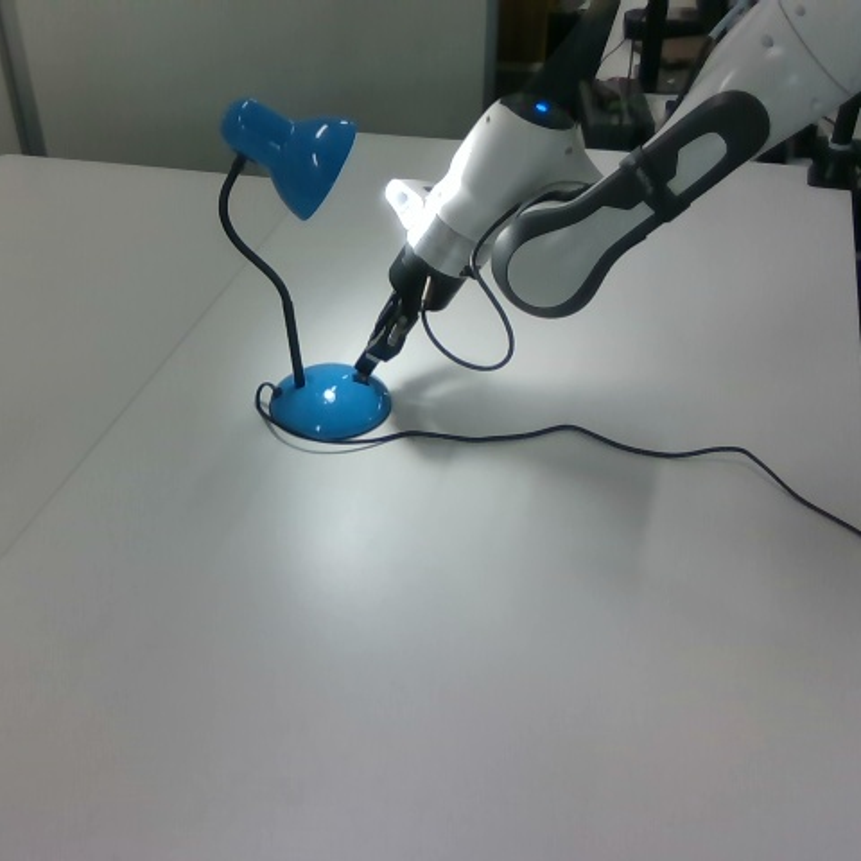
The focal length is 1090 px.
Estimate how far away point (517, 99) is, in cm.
101.7
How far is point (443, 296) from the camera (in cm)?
113.3
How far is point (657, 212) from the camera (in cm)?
91.9
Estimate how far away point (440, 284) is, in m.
1.12
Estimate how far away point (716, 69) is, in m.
0.89
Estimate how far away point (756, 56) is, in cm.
87.3
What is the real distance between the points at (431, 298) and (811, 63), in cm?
40.7
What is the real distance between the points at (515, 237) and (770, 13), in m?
0.26
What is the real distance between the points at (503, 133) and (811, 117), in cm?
25.6
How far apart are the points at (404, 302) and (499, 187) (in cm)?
16.6
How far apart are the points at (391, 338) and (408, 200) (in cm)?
14.3
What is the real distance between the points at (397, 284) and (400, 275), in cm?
1.1
